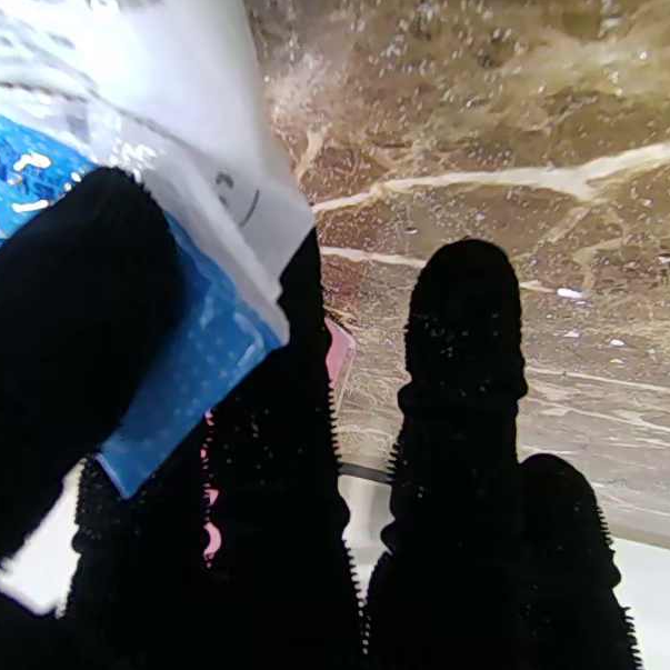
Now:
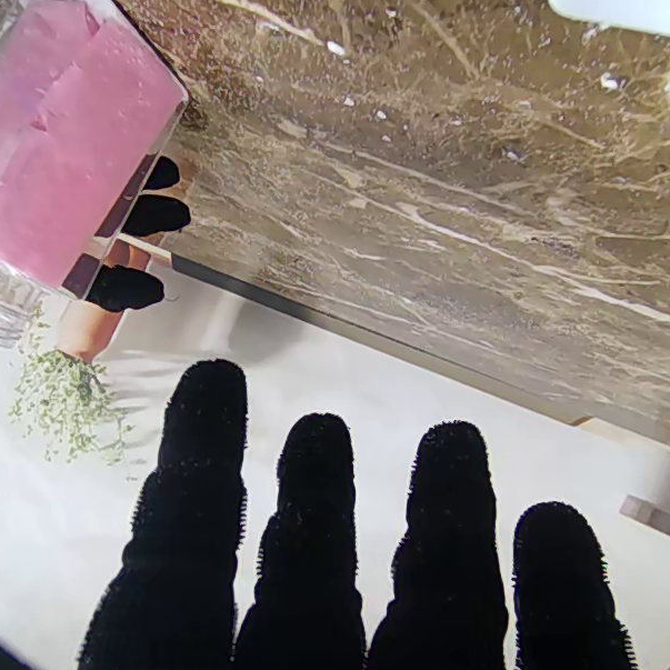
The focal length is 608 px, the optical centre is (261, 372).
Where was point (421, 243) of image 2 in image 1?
[638, 441]
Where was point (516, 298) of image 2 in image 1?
out of view
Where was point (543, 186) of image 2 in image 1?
out of view
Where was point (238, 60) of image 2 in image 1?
hidden
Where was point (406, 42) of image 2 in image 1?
out of view
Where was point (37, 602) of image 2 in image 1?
out of view
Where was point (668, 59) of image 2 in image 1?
out of view
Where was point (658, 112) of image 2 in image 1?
out of view
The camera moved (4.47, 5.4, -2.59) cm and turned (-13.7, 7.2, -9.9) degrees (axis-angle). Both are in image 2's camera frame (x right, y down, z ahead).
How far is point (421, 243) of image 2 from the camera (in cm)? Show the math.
In image 1: (638, 441)
Lens distortion: small
Corrected for the turn = (638, 441) rotated by (13.7, -7.2, 9.9) degrees = (533, 349)
Parallax in x = 533 - 421 = 112 px
Pixels from centre = 533 - 261 = 272 px
Depth = (focal length * move right - pixels from centre * move ahead) / parallax = (608 * 4.47 - 272 * (-2.59)) / 112 = (2717.76 - (-704.48)) / 112 = 3422.24 / 112 = 30.6 cm
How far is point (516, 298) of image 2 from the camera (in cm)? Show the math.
In image 1: out of view, so can't triangulate
Depth by eye ~ 31.3 cm
